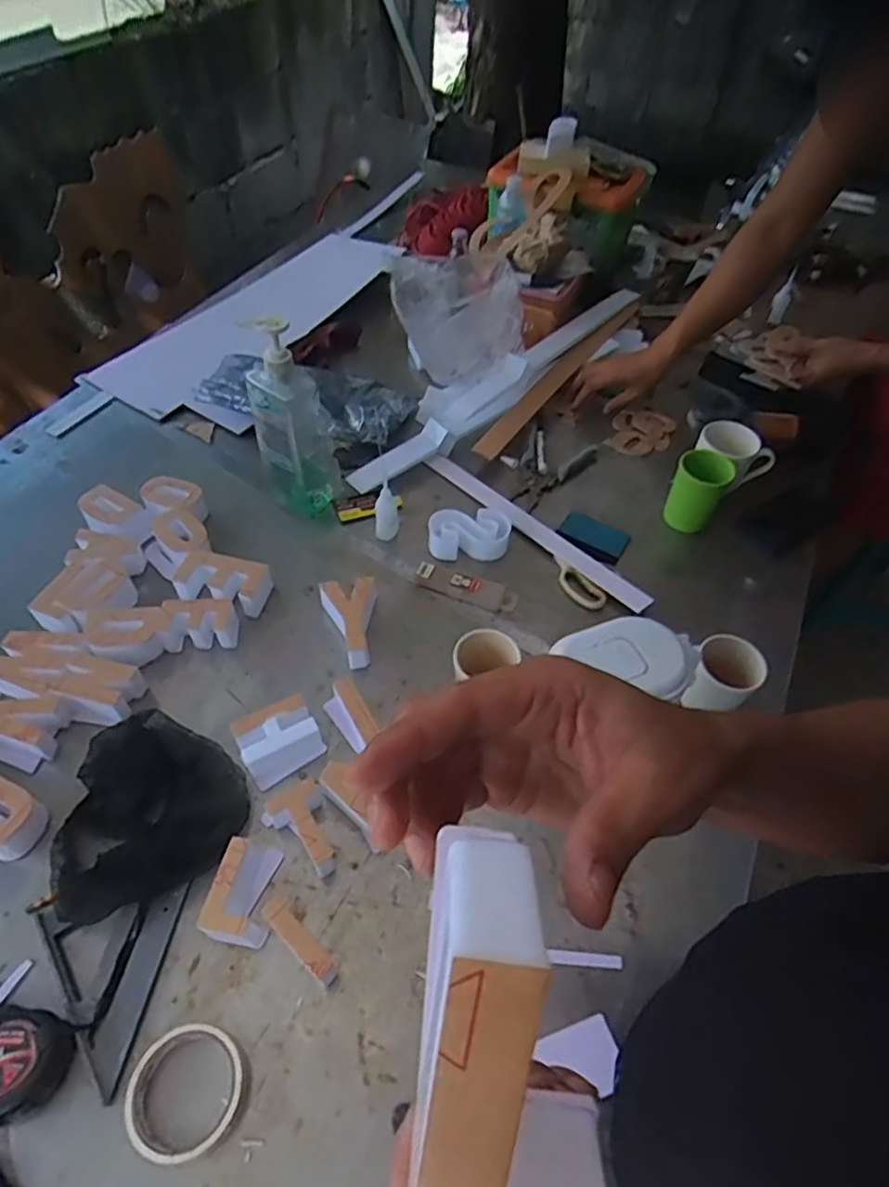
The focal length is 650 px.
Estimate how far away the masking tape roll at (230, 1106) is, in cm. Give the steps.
Edges: (187, 1023), (187, 1163)
Physical span ≈ 11.4 cm
Span in the image = 1163 - 1023 = 140 px
Distance from the camera = focal length × physical span / span in the image = 650 × 11.4 / 140 = 52.9 cm
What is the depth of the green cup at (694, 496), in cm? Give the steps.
Edges: (713, 451), (685, 534)
Physical span ≈ 12.7 cm
Span in the image = √((713 - 685)² + (534 - 451)²) = 88 px
Distance from the camera = focal length × physical span / span in the image = 650 × 12.7 / 88 = 93.8 cm
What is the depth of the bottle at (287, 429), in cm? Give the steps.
Edges: (258, 319), (317, 516)
Physical span ≈ 27.4 cm
Span in the image = √((317 - 258)² + (516 - 319)²) = 206 px
Distance from the camera = focal length × physical span / span in the image = 650 × 27.4 / 206 = 86.5 cm
